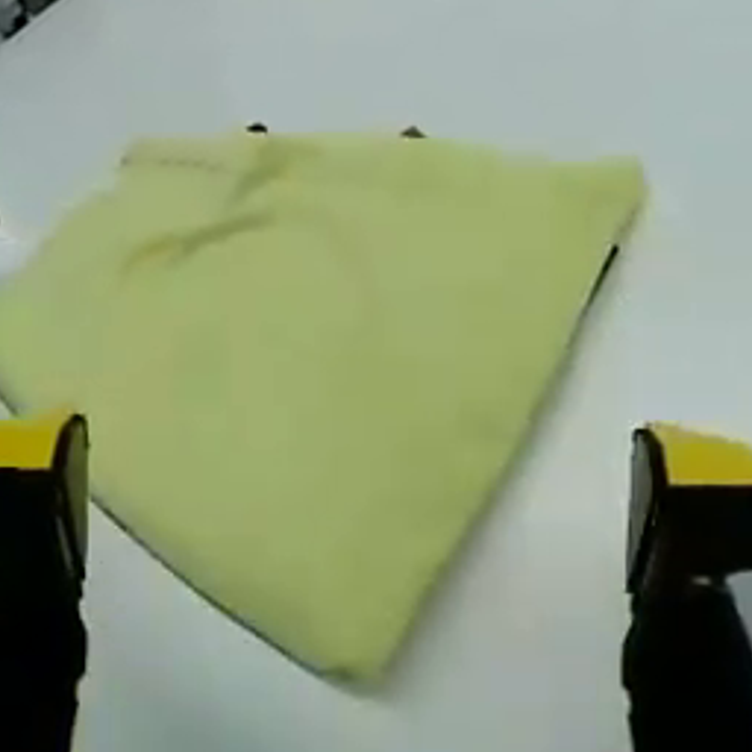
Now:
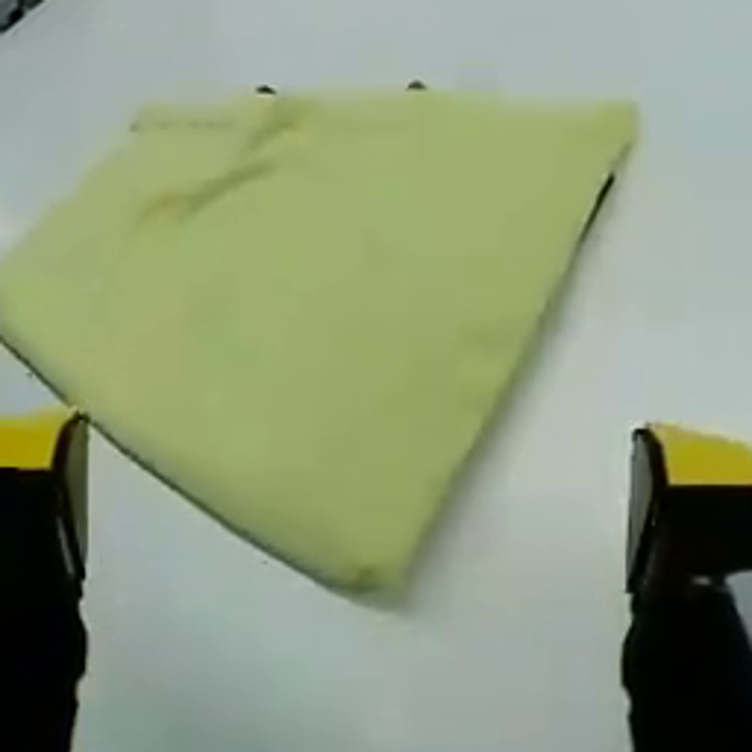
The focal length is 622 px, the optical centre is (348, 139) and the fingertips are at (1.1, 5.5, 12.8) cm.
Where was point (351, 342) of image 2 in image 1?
[339, 417]
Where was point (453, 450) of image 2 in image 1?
[441, 540]
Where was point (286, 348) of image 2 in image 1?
[272, 418]
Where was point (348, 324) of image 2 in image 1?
[336, 398]
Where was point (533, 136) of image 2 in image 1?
[533, 196]
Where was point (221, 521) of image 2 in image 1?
[203, 595]
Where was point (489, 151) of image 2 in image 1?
[487, 212]
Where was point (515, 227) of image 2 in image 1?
[513, 300]
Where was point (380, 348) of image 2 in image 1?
[369, 426]
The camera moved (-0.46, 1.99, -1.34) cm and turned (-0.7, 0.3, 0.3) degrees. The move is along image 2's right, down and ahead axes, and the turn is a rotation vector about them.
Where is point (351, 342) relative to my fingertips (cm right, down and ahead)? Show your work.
In image 1: (339, 417)
Lens distortion: too large to triangulate
Depth ≈ 20.7 cm
Right of the camera ≈ 0.1 cm
Down from the camera ≈ 7.0 cm
From the fingertips = (right, down, depth) − fingertips = (0.1, 7.0, 20.7) − (1.1, 5.5, 12.8) = (-1.0, 1.5, 7.9) cm
Would closing now pinch that exact spot? no
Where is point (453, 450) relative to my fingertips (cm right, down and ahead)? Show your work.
In image 1: (441, 540)
Lens distortion: too large to triangulate
Depth ≈ 15.7 cm
Right of the camera ≈ 2.9 cm
Down from the camera ≈ 8.7 cm
From the fingertips = (right, down, depth) − fingertips = (2.9, 8.7, 15.7) − (1.1, 5.5, 12.8) = (1.8, 3.2, 2.9) cm
Would closing now pinch that exact spot? no
